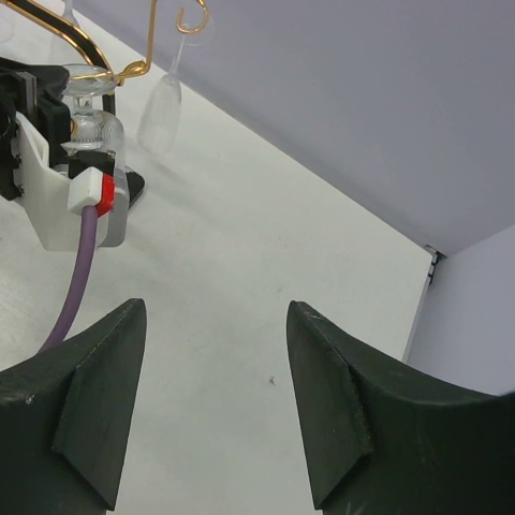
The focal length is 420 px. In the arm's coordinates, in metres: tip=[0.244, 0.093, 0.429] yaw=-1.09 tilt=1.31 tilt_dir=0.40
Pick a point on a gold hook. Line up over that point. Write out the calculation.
Gold hook: pixel (181, 29)
Spot straight below the gripper: (119, 410)
Offset right in the picture ≈ 0.005 m
Offset up in the picture ≈ 0.345 m
Picture right, in the arm's axes = (cos(yaw), sin(yaw)) = (cos(-1.09), sin(-1.09)) = (0.462, -0.887)
Picture up, in the arm's axes = (-sin(yaw), cos(yaw)) = (0.887, 0.462)
Move = offset right × picture right + offset up × picture up = 0.005 × (0.462, -0.887) + 0.345 × (0.887, 0.462) = (0.308, 0.155) m
Target = tip + move = (0.244, 0.093) + (0.308, 0.155) = (0.552, 0.248) m
Length of the move = √(0.308² + 0.155²) = 0.345 m
Lined up to begin with (within 0.02 m)? 0.345 ≥ 0.02, so no
